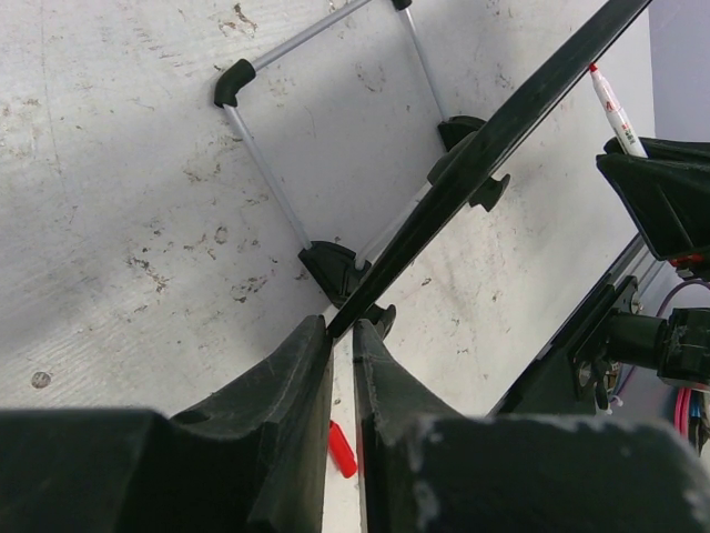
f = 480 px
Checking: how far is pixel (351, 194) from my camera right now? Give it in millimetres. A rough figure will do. approx. 297 mm
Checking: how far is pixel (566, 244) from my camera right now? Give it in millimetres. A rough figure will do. approx. 504 mm
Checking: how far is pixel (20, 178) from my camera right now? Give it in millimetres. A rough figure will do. approx. 183 mm
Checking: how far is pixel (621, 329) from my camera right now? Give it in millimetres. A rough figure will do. approx. 559 mm
